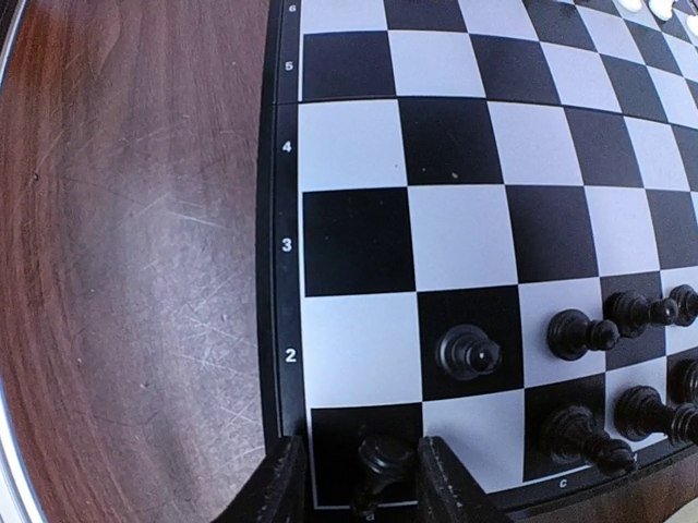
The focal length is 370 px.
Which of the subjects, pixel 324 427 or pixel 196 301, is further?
pixel 196 301

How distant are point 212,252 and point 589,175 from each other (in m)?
0.135

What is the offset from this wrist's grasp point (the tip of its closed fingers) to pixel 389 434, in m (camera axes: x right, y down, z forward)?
(0.008, -0.005, 0.004)

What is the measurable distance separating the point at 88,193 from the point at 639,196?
21.9 centimetres

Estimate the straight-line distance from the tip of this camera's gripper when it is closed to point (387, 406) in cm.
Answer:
1.6

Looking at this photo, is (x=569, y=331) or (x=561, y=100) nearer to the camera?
(x=569, y=331)

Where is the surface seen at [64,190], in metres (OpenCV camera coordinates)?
(-0.128, -0.030, 0.127)

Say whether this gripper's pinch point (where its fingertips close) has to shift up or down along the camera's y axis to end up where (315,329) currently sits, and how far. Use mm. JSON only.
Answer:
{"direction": "up", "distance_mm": 35}

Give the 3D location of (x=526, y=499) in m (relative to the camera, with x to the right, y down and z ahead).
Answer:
(0.054, 0.076, 0.091)

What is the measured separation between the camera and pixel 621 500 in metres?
0.104

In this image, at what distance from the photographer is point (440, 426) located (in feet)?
0.316

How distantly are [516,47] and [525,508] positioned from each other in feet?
0.542

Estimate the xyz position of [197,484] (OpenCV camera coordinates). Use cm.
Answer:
(-5.6, 8.1, 10.7)

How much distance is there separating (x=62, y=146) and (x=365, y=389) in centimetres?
16.9

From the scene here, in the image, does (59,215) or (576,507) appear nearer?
(576,507)

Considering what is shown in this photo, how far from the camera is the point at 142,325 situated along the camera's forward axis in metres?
0.117

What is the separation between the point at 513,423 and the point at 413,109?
0.103 meters

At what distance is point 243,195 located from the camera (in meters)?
0.125

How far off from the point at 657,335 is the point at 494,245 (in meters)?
0.074

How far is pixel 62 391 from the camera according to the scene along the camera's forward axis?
112 millimetres

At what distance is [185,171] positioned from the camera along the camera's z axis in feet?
0.417

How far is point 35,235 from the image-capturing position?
0.403 feet

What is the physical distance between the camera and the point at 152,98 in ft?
0.437

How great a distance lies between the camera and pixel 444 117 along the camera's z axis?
11.3 centimetres

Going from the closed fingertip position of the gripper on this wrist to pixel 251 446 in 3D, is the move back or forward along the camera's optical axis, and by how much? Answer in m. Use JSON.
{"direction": "forward", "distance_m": 0.018}
